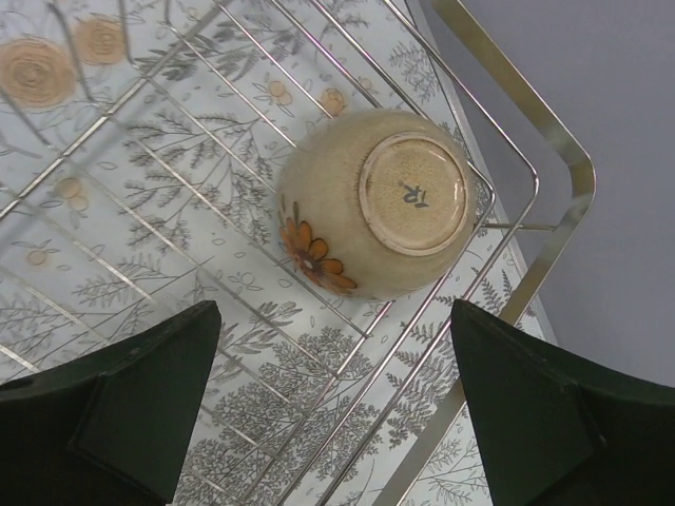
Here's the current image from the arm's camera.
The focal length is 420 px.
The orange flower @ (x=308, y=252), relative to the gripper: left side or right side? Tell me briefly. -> The answer is left.
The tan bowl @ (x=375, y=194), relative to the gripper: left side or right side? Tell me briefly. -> Hmm, right.
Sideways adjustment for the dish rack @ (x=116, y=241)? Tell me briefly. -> 128 mm left, approximately.
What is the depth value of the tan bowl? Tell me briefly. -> Depth: 192 mm.
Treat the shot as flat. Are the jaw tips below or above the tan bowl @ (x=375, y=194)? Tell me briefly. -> The jaw tips appear below the tan bowl @ (x=375, y=194) in the shot.
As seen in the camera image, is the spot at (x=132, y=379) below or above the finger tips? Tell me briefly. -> The spot at (x=132, y=379) appears below the finger tips in the camera image.
